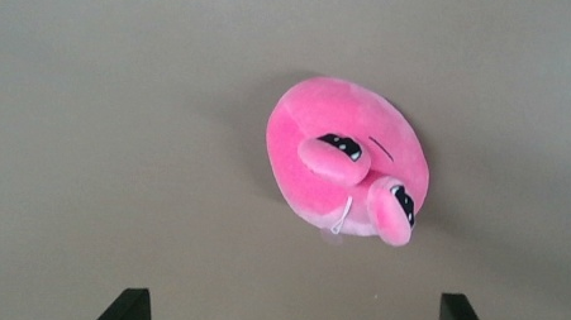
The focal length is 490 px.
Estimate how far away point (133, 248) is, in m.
0.631
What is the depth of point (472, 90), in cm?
55.1
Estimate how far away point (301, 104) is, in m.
0.490
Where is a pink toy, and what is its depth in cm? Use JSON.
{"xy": [346, 157], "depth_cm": 40.9}
